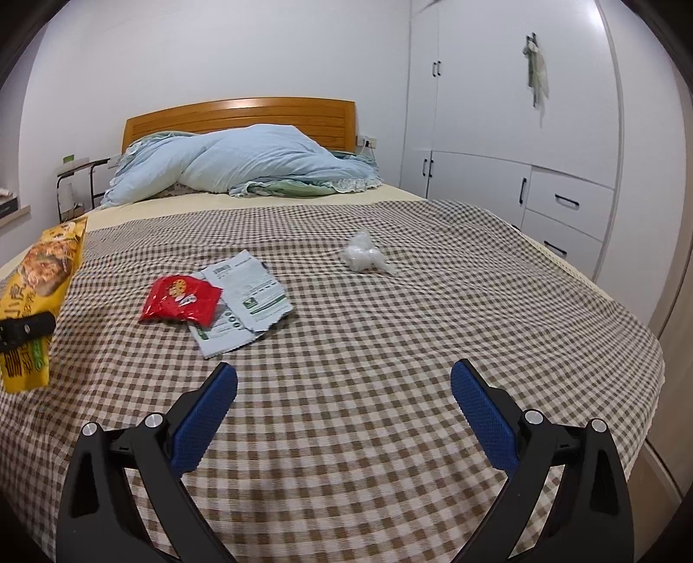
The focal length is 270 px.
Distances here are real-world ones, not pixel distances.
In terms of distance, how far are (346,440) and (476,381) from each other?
3.83 inches

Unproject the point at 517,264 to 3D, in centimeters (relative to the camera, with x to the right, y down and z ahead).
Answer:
(34.4, -4.7, 45.1)

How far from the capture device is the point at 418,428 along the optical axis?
0.16 metres

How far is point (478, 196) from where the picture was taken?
4.102 ft

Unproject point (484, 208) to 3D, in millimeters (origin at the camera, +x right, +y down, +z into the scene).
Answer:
(733, -421, 1232)

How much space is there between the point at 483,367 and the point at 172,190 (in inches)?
58.99

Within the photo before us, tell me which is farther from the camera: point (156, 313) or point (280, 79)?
point (280, 79)

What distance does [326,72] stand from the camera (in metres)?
1.51

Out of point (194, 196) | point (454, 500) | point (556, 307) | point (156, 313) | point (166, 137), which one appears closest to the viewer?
point (454, 500)

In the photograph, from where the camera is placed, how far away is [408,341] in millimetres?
248

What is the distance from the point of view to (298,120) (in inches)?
62.63

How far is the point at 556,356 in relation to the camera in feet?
0.71

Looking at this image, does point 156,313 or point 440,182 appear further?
point 440,182

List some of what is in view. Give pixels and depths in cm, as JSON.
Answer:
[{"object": "torn pale-green sachet", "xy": [247, 299], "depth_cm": 28.9}, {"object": "crumpled white plastic wad", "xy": [362, 256], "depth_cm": 36.7}]

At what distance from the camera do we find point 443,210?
654 millimetres

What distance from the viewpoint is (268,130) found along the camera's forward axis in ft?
3.37

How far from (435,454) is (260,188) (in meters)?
1.00

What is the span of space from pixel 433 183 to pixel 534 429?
6.006ft
